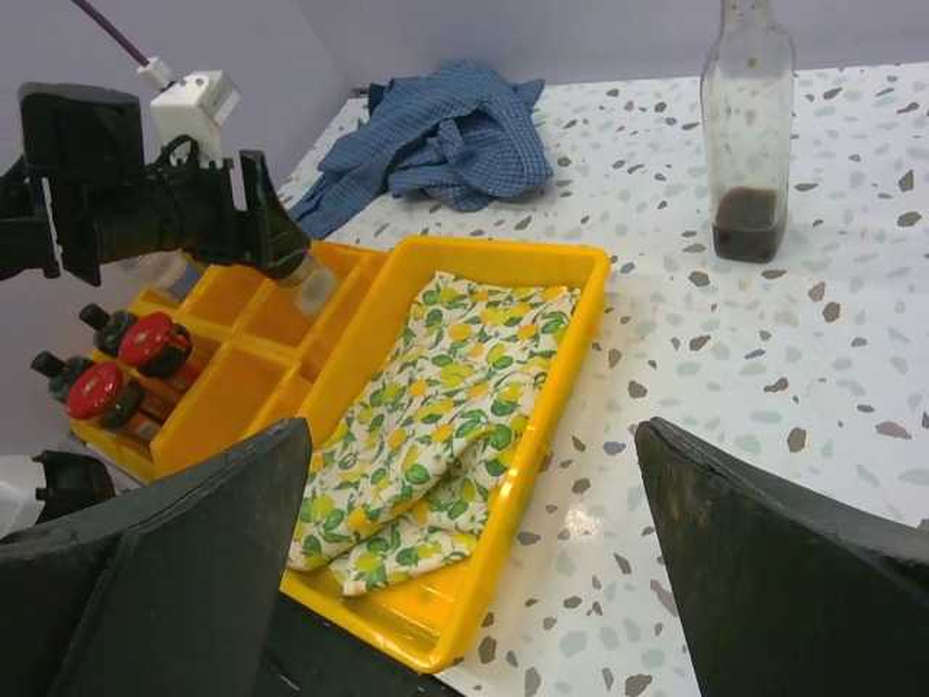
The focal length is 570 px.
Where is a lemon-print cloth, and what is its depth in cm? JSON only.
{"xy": [408, 472], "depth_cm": 47.3}
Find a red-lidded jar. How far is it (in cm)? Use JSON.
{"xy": [111, 400], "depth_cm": 56.9}
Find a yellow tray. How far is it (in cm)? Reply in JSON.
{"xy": [421, 620], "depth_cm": 45.9}
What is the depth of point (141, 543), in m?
0.077
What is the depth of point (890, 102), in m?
0.555
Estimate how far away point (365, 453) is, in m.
0.536
